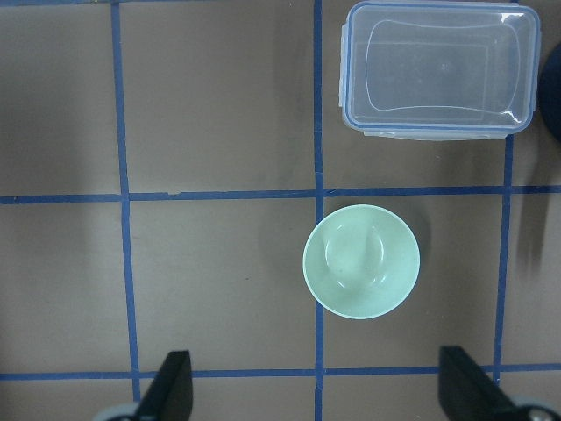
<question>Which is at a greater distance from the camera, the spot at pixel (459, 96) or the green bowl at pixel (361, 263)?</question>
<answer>green bowl at pixel (361, 263)</answer>
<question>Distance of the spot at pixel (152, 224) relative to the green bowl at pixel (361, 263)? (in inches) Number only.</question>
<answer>10.7</answer>
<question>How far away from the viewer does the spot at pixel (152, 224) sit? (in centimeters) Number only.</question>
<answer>51.5</answer>
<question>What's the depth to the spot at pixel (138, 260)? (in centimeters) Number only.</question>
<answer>52.0</answer>
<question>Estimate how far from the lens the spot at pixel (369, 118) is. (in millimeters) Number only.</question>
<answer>426</answer>
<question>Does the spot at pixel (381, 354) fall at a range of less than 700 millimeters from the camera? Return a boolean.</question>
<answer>true</answer>
